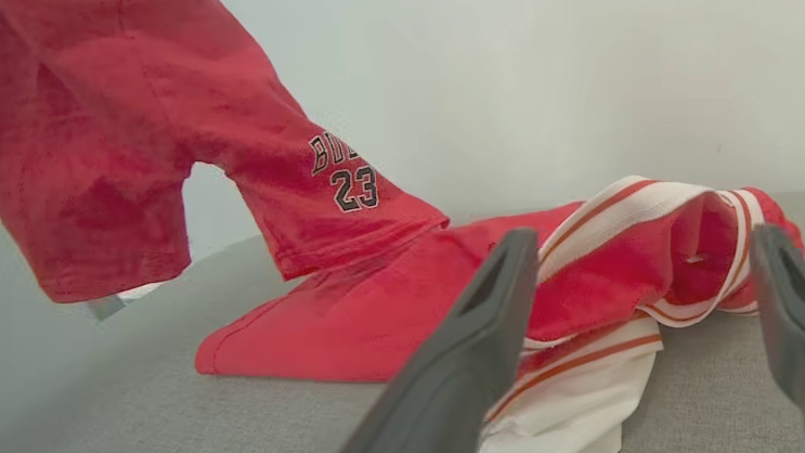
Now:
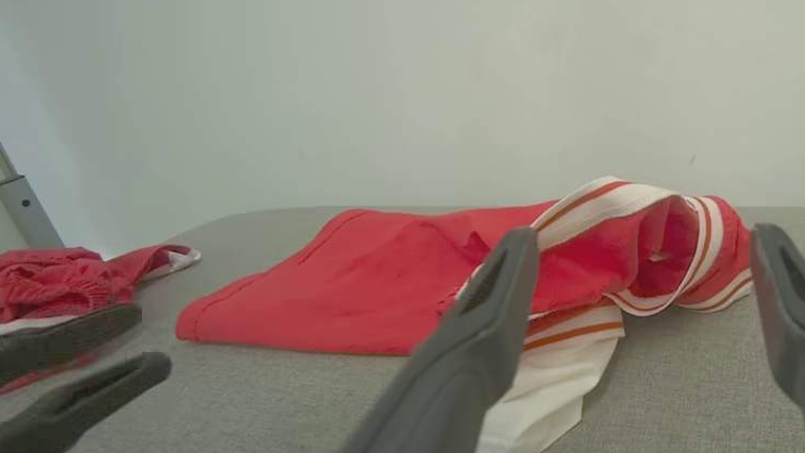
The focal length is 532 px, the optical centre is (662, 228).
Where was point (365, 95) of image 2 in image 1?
[378, 104]
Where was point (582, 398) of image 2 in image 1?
[621, 424]
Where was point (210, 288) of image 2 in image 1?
[232, 316]
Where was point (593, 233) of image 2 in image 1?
[620, 241]
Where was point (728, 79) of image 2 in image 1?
[752, 57]
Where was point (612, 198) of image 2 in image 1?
[639, 200]
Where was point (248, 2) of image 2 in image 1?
[254, 19]
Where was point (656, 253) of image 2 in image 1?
[692, 255]
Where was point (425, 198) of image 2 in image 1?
[446, 205]
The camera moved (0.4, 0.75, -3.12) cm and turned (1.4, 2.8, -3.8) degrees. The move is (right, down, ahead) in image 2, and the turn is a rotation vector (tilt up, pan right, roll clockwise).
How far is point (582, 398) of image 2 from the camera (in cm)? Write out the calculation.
Same point in image 1: (621, 424)
Lens distortion: small
With the camera's turn undone = (621, 424) rotated by (-1.4, -2.8, 3.8) degrees = (581, 436)
Parallax in y = 436 − 398 = 38 px
Pixels from centre = 436 − 228 = 208 px
Depth = (focal length × move down − pixels from centre × move ahead) ÷ parallax = (532 × 0.75 − 208 × (-3.12)) ÷ 38 = (399 − (-648.96)) ÷ 38 = 1047.96 ÷ 38 = 27.6 cm
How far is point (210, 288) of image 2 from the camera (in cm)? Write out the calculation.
Same point in image 1: (232, 316)
Lens distortion: too large to triangulate
Estimated depth ≈ 44.1 cm
